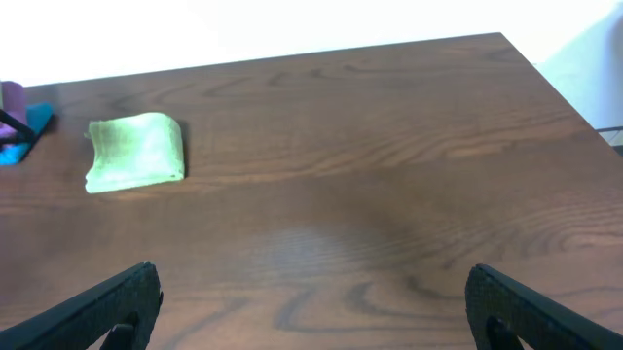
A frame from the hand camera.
### Work out which of the point at (105, 59) and the point at (26, 234) is closer to the camera.
point at (26, 234)

### Which sits closer to the camera, the point at (139, 14) or the point at (196, 294), in this frame?
point at (196, 294)

### For this image, determine the depth of the point at (362, 144). Measure in metres. Number only.
0.548

